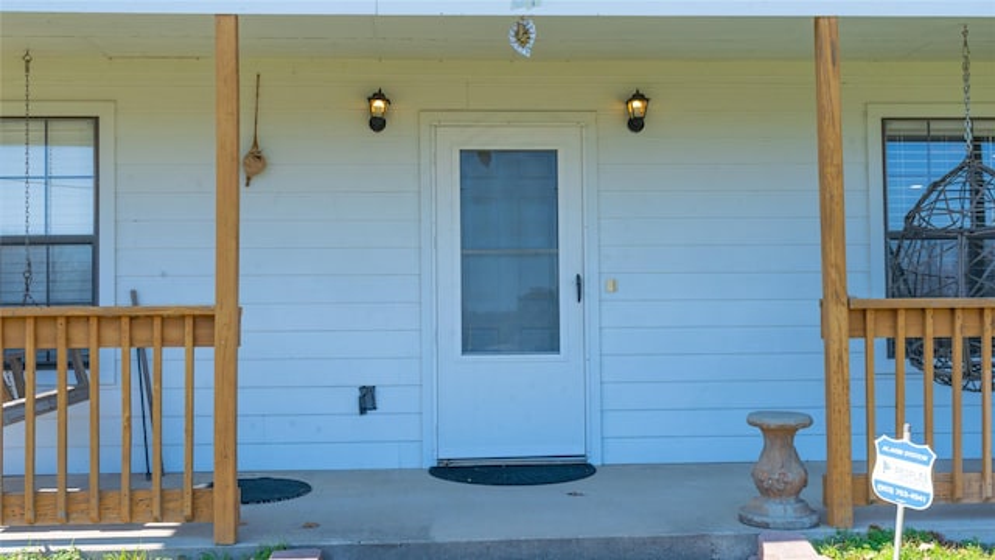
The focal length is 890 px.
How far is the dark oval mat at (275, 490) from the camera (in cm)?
453.1
